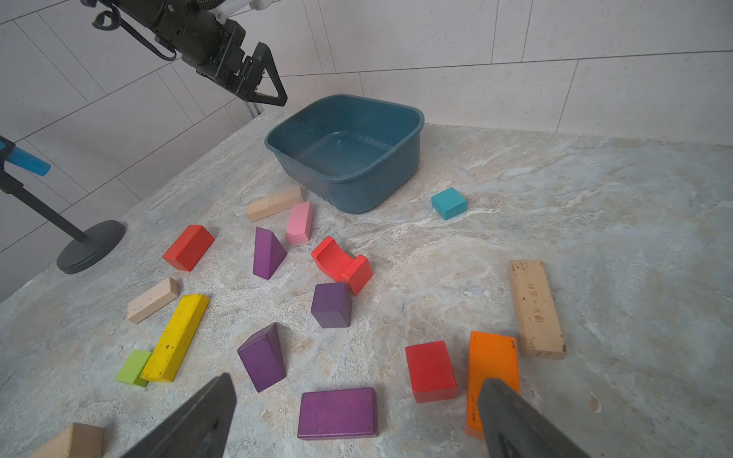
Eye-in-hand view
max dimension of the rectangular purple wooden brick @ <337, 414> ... 60 mm
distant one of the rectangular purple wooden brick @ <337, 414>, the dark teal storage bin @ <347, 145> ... the dark teal storage bin
